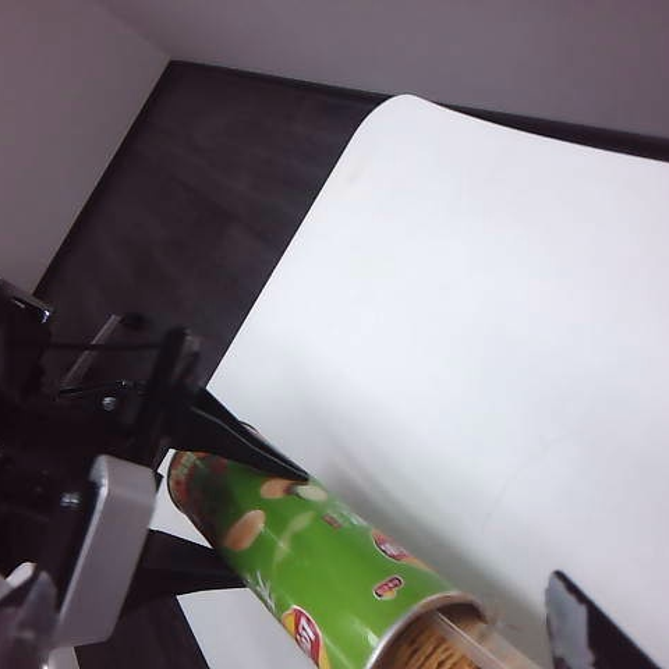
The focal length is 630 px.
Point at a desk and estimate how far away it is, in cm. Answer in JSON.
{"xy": [531, 321], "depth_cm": 40.4}
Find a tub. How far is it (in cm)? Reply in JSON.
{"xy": [310, 551], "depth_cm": 27.7}
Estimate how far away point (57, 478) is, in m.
0.292
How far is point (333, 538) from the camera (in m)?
0.280
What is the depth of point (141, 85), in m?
3.105
